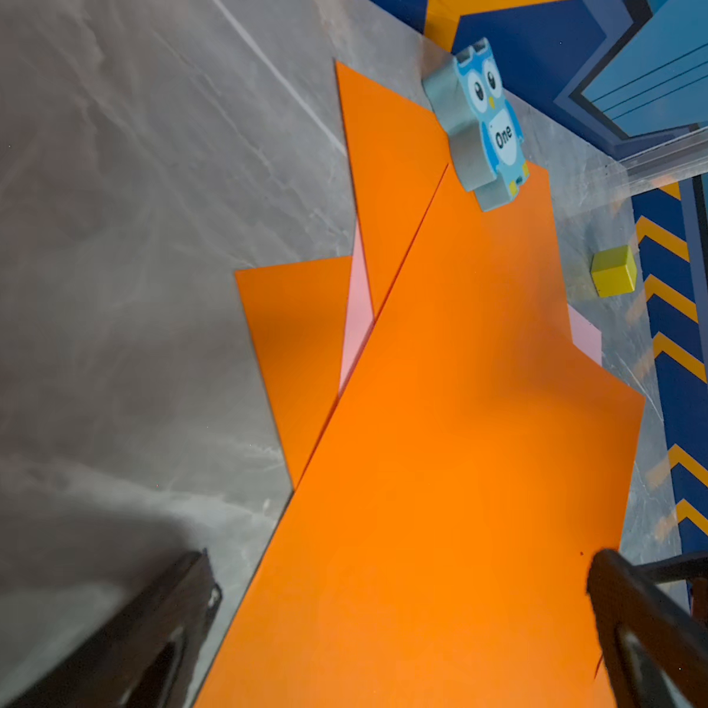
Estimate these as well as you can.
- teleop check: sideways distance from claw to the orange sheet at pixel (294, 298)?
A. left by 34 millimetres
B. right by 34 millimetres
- A.
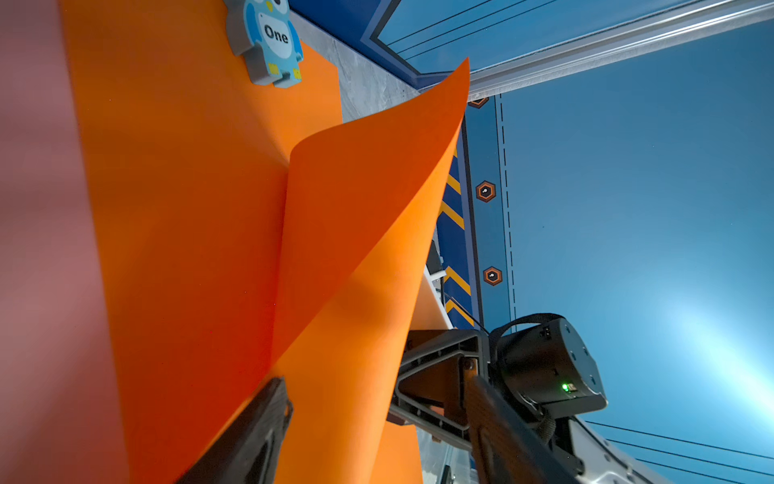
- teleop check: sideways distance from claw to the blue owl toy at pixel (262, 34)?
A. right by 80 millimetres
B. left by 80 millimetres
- B.
